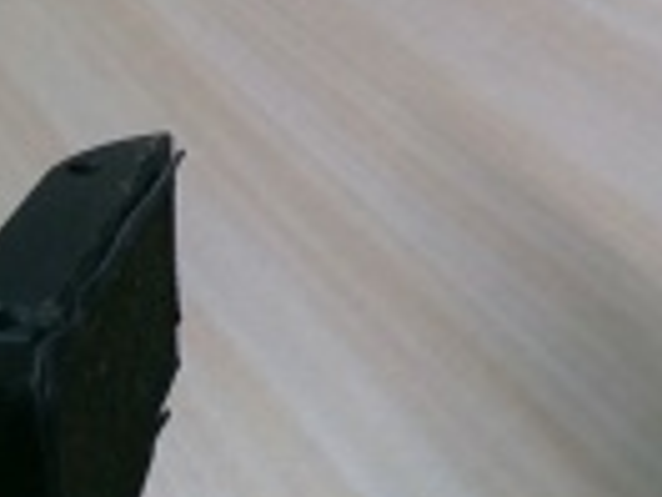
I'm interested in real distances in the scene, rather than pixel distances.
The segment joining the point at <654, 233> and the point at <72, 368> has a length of eleven centimetres.
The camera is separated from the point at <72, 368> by seven centimetres.
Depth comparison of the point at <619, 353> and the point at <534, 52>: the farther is the point at <534, 52>.
